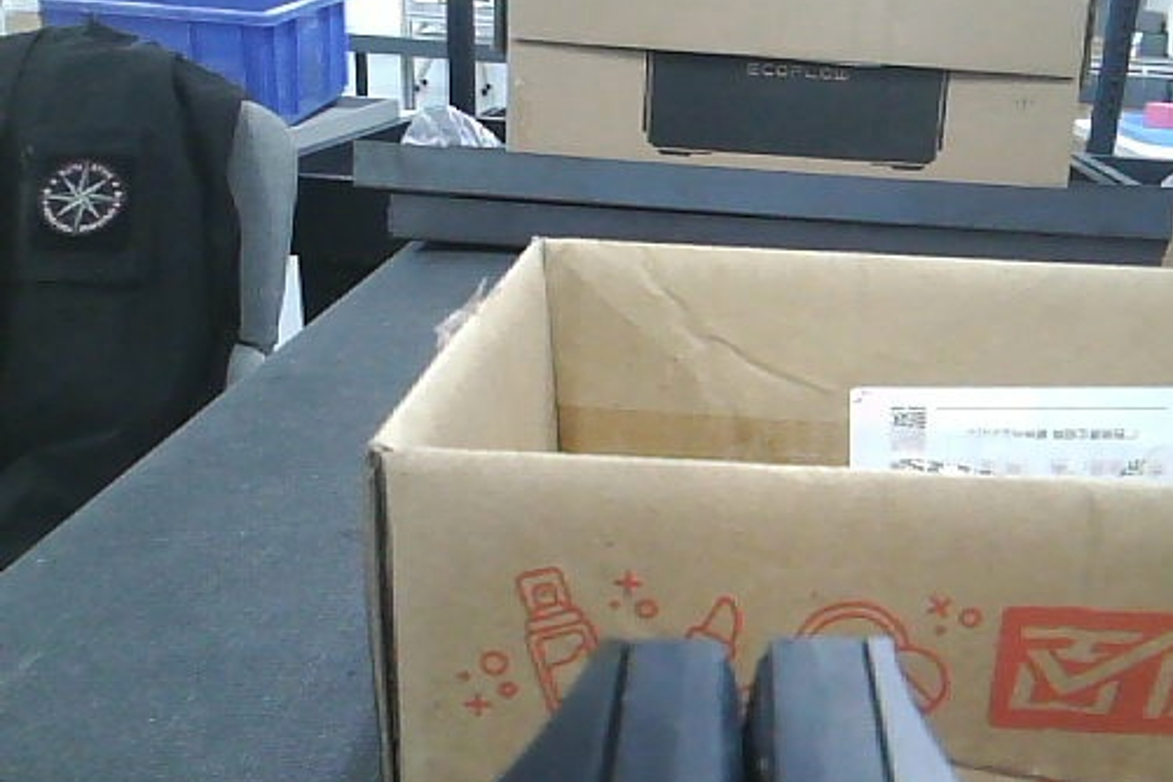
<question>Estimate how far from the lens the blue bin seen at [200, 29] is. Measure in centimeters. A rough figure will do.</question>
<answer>131 centimeters.</answer>
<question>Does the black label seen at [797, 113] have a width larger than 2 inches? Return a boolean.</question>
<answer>True</answer>
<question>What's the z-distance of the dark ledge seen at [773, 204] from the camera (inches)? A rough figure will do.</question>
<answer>37 inches.</answer>
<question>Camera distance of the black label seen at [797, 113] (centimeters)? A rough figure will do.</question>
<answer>94 centimeters.</answer>
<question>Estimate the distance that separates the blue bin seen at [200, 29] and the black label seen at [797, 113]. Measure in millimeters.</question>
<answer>764 millimeters.</answer>
